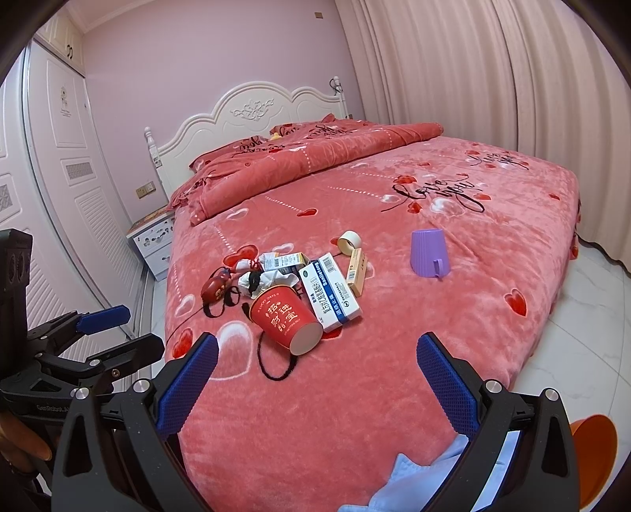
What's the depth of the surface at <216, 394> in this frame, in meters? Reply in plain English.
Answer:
In camera coordinates, the surface at <216, 394> has a depth of 0.259m.
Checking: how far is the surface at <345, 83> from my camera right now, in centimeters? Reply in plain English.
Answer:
Relative to the camera, the surface at <345, 83> sits at a depth of 197.6cm.
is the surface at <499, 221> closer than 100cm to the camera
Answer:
Yes
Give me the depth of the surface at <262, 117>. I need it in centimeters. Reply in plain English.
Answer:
Seen from the camera, the surface at <262, 117> lies at a depth of 181.8cm.
